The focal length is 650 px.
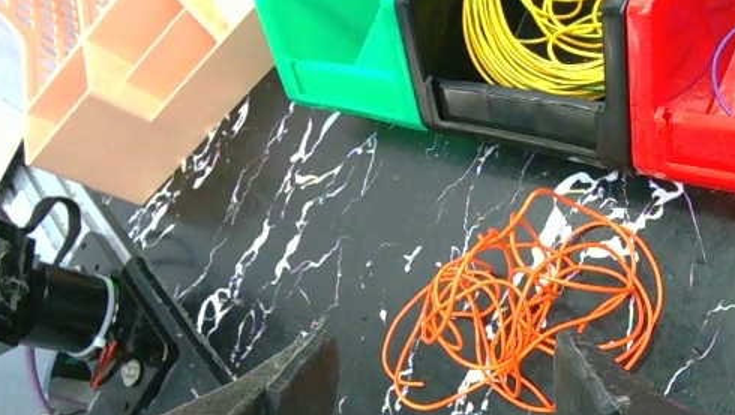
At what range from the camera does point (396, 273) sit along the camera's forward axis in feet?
1.181

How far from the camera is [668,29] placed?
22.6 cm

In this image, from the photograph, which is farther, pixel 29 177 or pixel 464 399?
pixel 29 177

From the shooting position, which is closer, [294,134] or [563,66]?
[563,66]

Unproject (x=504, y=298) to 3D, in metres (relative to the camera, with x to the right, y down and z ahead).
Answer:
(0.066, 0.044, 0.306)

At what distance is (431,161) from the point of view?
372 millimetres

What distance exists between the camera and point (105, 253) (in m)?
0.581

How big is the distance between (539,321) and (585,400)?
0.638ft

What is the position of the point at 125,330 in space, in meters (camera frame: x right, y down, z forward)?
(-0.179, 0.094, 0.516)

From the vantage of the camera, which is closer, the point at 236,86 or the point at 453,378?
the point at 453,378

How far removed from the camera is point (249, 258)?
0.454m

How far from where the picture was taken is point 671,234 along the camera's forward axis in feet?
0.856

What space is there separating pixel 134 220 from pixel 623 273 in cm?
43.3

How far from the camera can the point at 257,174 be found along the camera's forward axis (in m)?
0.483

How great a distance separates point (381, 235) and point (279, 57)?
0.412 ft

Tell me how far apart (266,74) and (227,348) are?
210mm

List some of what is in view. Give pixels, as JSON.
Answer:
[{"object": "orange cable", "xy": [530, 298]}]

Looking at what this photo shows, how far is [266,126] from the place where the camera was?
497mm
